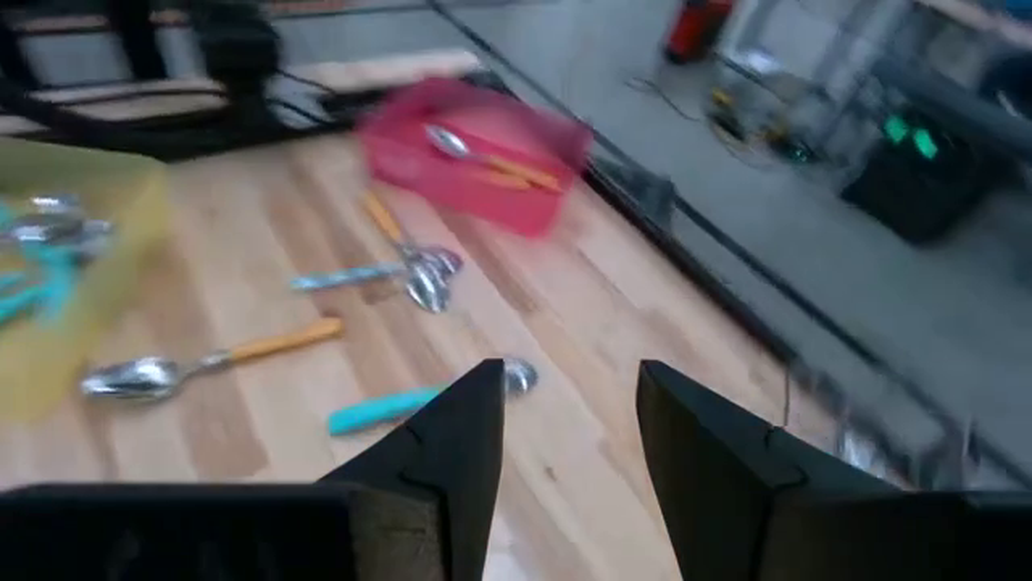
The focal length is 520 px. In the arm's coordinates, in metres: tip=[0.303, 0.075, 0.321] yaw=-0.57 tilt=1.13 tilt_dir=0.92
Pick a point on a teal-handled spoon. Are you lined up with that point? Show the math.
Teal-handled spoon: pixel (378, 410)
Where the gripper would land, going straight down: below the image
Error right in the image ≈ -0.082 m
Error up in the image ≈ 0.168 m
Image right, in the arm's axes = (cos(yaw), sin(yaw)) = (cos(-0.57), sin(-0.57)) = (0.842, -0.540)
Image up, in the arm's axes = (-sin(yaw), cos(yaw)) = (0.540, 0.842)
Move = error right × image right + error up × image up = -0.082 × (0.842, -0.540) + 0.168 × (0.540, 0.842) = (0.022, 0.186) m
Target = tip + move = (0.303, 0.075) + (0.022, 0.186) = (0.325, 0.261) m
Distance to move = √(0.022² + 0.186²) = 0.187 m
Lined up (within 0.02 m)? 0.187 ≥ 0.02, so no
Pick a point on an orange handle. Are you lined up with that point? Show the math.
Orange handle: pixel (328, 328)
Where the gripper would land, going straight down: below the image
Error right in the image ≈ -0.143 m
Error up in the image ≈ 0.247 m
Image right, in the arm's axes = (cos(yaw), sin(yaw)) = (cos(-0.57), sin(-0.57)) = (0.842, -0.540)
Image up, in the arm's axes = (-sin(yaw), cos(yaw)) = (0.540, 0.842)
Move = error right × image right + error up × image up = -0.143 × (0.842, -0.540) + 0.247 × (0.540, 0.842) = (0.013, 0.285) m
Target = tip + move = (0.303, 0.075) + (0.013, 0.285) = (0.316, 0.360) m
Distance to move = √(0.013² + 0.285²) = 0.285 m
Lined up (within 0.02 m)? 0.285 ≥ 0.02, so no
